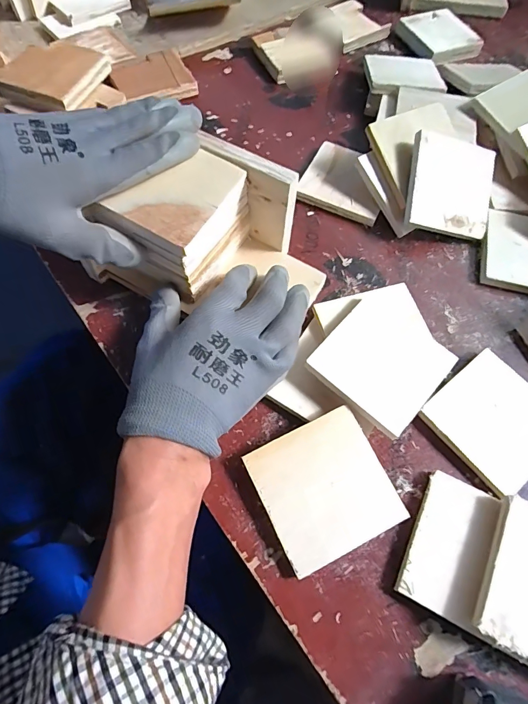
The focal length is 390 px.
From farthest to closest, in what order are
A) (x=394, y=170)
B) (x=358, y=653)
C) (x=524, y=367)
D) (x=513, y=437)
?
(x=394, y=170)
(x=524, y=367)
(x=513, y=437)
(x=358, y=653)

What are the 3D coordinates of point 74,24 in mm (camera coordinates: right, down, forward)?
(-253, -436, 522)

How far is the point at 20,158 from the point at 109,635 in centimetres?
28.5

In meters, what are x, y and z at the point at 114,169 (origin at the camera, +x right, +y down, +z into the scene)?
(-0.106, -0.129, 0.277)

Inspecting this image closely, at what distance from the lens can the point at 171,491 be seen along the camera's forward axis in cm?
24.7

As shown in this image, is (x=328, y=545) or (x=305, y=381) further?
(x=305, y=381)

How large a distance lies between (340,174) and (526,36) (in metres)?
0.42

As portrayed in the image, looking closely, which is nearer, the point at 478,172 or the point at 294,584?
the point at 294,584

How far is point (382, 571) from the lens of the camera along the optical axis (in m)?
0.28

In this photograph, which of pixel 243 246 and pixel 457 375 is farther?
pixel 243 246

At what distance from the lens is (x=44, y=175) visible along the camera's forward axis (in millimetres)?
253

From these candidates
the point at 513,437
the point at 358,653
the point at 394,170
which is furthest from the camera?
the point at 394,170

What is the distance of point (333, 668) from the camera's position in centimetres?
25.5

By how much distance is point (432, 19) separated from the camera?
55.4 cm

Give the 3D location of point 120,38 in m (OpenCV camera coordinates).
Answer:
(-0.190, -0.414, 0.517)

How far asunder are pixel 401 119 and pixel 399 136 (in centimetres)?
2.0

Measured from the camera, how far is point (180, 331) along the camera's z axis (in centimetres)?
27.7

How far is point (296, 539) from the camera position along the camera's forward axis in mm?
275

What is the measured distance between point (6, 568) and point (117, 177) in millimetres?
346

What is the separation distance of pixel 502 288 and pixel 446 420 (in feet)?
0.52

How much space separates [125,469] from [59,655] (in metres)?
0.10

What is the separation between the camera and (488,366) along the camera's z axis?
335 millimetres

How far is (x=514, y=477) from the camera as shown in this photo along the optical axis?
0.30 meters
